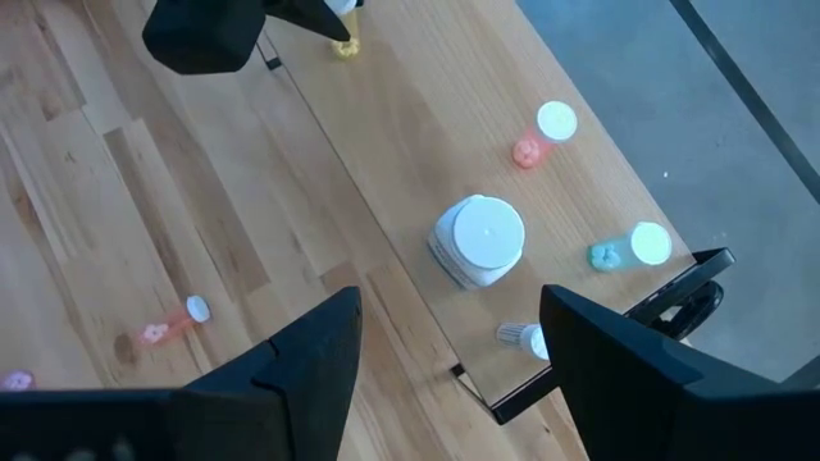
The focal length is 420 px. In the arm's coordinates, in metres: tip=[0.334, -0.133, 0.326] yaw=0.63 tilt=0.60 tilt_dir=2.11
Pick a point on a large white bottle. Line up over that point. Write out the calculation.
Large white bottle: at (477, 240)
Spot straight below the gripper: (408, 325)
Error right in the image ≈ 0.027 m
Error up in the image ≈ 0.040 m
Image right, in the arm's axes = (cos(yaw), sin(yaw)) = (cos(0.63), sin(0.63)) = (0.808, 0.589)
Image up, in the arm's axes = (-sin(yaw), cos(yaw)) = (-0.589, 0.808)
Move = error right × image right + error up × image up = 0.027 × (0.808, 0.589) + 0.040 × (-0.589, 0.808) = (-0.002, 0.048) m
New position = tip + move = (0.334, -0.133) + (-0.002, 0.048) = (0.332, -0.085) m
Length of the move = √((-0.002)² + 0.048²) = 0.048 m
Lined up before moving (within 0.02 m)? 0.048 ≥ 0.02, so no
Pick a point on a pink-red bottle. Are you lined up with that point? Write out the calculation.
Pink-red bottle: at (545, 133)
Spot straight below the gripper: (408, 325)
Error right in the image ≈ 0.077 m
Error up in the image ≈ 0.114 m
Image right, in the arm's axes = (cos(yaw), sin(yaw)) = (cos(0.63), sin(0.63)) = (0.808, 0.589)
Image up, in the arm's axes = (-sin(yaw), cos(yaw)) = (-0.589, 0.808)
Move = error right × image right + error up × image up = 0.077 × (0.808, 0.589) + 0.114 × (-0.589, 0.808) = (-0.005, 0.137) m
New position = tip + move = (0.334, -0.133) + (-0.005, 0.137) = (0.329, 0.004) m
Length of the move = √((-0.005)² + 0.137²) = 0.137 m
Lined up (within 0.02 m)? 0.137 ≥ 0.02, so no
